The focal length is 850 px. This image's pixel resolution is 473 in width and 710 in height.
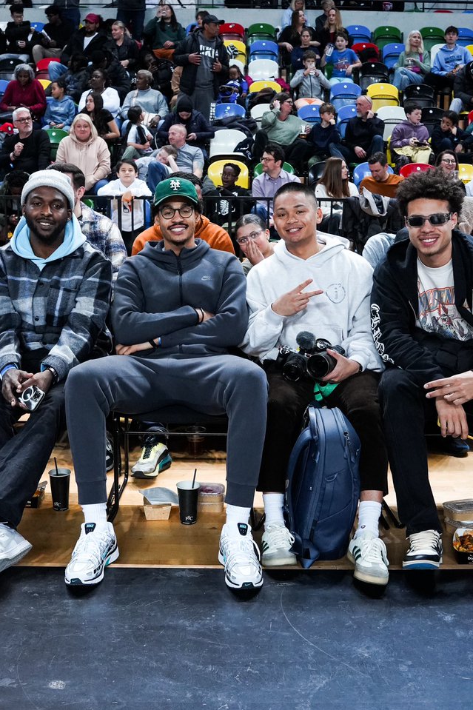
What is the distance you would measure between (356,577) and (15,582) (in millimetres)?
1163

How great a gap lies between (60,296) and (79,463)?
29.1 inches

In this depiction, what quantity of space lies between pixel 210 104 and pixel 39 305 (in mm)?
7175

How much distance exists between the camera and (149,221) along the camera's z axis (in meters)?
6.53

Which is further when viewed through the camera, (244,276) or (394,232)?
(394,232)

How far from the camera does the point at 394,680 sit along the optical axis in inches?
92.2

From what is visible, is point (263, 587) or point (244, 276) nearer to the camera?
point (263, 587)

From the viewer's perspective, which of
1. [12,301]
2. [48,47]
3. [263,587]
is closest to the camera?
[263,587]

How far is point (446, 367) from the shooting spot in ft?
10.5

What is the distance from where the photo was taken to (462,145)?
9310 mm

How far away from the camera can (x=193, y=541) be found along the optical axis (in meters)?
3.23

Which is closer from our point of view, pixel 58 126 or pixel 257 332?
pixel 257 332

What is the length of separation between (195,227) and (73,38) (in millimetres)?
8956

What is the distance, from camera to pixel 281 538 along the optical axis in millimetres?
3020

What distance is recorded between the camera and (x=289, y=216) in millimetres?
3423

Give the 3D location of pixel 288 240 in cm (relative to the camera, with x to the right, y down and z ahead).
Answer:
(21, -47, 347)

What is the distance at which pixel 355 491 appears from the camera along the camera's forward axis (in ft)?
9.81

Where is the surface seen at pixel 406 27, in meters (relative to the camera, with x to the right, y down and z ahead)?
(2.66, -5.12, 13.20)

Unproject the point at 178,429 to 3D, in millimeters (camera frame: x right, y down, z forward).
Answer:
(-303, 388, 4403)

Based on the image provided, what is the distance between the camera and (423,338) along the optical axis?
3.27m

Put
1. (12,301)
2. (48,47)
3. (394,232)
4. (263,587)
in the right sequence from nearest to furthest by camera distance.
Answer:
(263,587) < (12,301) < (394,232) < (48,47)

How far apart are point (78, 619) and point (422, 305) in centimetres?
170

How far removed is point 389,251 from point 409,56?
29.6 ft
